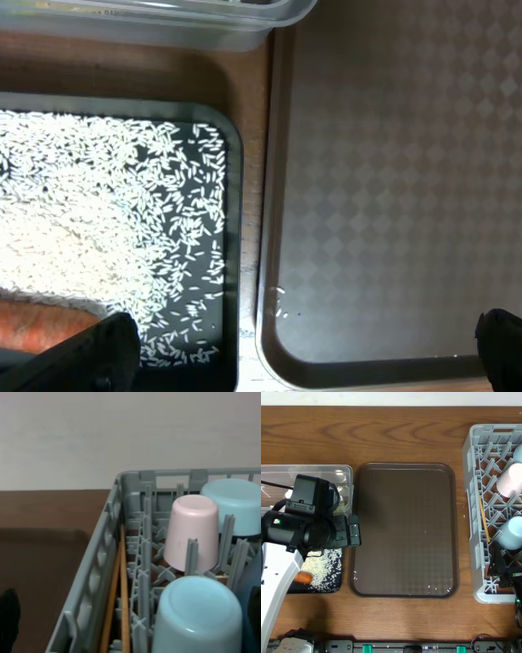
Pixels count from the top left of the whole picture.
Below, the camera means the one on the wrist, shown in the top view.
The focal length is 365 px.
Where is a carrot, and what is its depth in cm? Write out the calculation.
Location: (13, 317)
Edges: (15, 350), (22, 302)
Apparent size = sqrt((22 - 15)^2 + (350 - 302)^2) = 49 px
Actual size: about 2.6 cm
Depth = focal length * actual size / apparent size = 365 * 2.6 / 49 = 19.4 cm
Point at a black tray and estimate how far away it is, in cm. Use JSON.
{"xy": [229, 258], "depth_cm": 24.6}
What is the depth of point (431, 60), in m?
0.252
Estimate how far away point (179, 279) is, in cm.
24.1
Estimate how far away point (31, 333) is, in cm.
20.6
